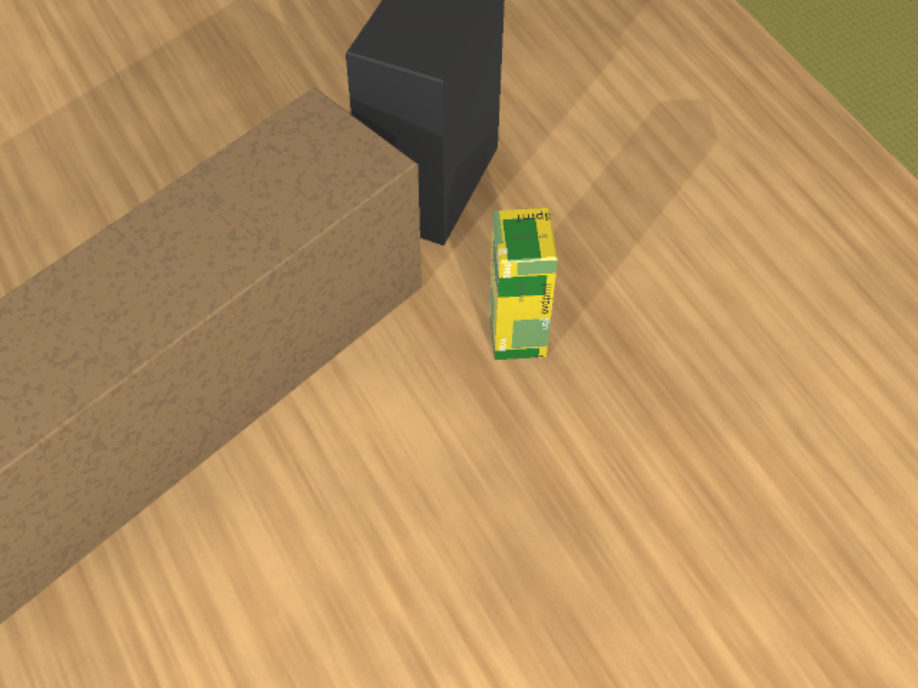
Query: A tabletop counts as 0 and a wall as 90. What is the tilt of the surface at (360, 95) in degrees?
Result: 90
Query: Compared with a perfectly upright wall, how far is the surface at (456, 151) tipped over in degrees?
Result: 0
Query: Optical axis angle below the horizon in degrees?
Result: 56
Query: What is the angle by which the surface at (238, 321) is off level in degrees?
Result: 90
